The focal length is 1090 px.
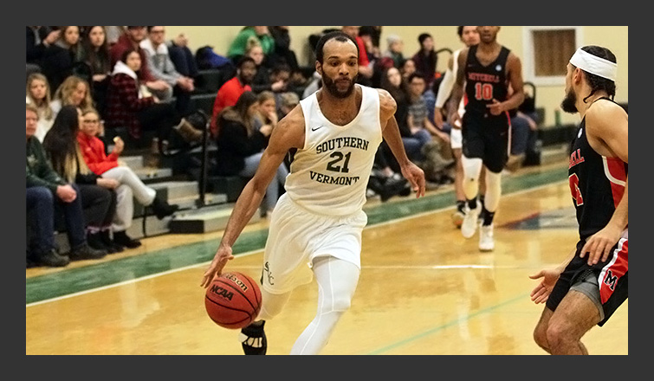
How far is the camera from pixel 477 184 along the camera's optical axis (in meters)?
11.6

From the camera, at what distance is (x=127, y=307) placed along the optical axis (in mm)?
8867

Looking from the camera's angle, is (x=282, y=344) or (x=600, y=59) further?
(x=282, y=344)

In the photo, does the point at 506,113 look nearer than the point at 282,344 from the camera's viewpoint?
No

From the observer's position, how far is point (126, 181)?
11508 millimetres

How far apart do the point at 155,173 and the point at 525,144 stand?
7.45 metres

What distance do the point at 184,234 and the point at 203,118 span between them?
156cm

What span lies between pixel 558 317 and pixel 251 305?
5.71ft

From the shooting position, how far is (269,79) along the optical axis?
14.9m

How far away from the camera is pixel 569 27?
20469 mm

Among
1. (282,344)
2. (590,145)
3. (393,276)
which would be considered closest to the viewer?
(590,145)

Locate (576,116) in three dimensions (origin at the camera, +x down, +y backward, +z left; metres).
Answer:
(-1.46, -21.56, -4.93)

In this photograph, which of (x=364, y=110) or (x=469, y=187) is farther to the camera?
(x=469, y=187)

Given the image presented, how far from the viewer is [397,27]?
2038 centimetres

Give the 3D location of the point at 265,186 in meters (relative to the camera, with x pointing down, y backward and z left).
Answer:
(-0.02, -5.83, 0.33)

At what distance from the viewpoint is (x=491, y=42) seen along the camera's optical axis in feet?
35.7

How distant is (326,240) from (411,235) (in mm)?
6226

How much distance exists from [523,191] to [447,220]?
288 cm

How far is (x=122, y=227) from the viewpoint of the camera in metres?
11.5

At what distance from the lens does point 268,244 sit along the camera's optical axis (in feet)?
20.7

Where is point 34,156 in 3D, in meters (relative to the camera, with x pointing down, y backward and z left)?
(-0.33, -10.56, 2.84)

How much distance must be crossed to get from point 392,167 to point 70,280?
6.32 m

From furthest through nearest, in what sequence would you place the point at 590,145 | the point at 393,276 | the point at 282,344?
the point at 393,276 → the point at 282,344 → the point at 590,145
